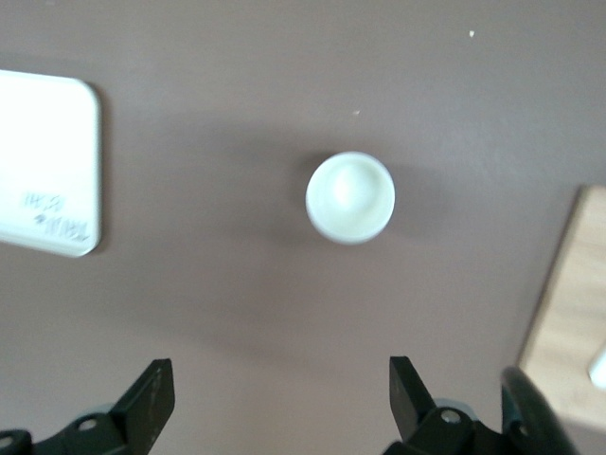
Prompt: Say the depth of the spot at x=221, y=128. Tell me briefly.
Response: The spot at x=221, y=128 appears at a camera distance of 41.5 cm.

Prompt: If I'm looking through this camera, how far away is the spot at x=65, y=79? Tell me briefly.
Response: The distance from the camera to the spot at x=65, y=79 is 43.8 cm.

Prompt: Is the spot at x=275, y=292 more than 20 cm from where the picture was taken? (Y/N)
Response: Y

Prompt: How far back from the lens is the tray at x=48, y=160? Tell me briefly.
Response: The tray at x=48, y=160 has a depth from the camera of 47.0 cm.

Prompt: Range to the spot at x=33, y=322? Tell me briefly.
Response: Looking through the camera, the spot at x=33, y=322 is about 53.3 cm away.

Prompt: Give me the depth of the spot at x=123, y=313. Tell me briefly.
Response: The camera sees the spot at x=123, y=313 at a depth of 49.6 cm.

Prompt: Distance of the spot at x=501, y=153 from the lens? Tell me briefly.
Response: The distance from the camera to the spot at x=501, y=153 is 36.0 cm.

